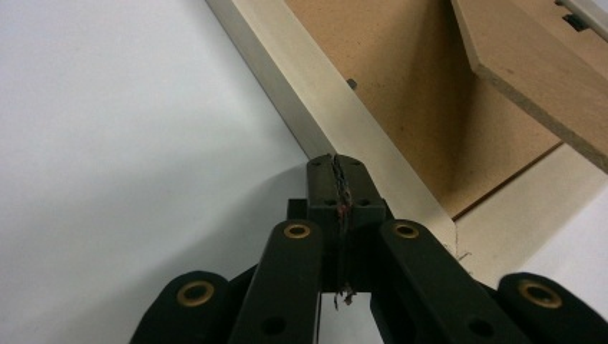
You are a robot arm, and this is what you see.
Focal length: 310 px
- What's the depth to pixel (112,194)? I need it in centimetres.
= 11.7
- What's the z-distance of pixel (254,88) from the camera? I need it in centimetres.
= 15.2
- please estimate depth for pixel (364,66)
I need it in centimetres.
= 16.9
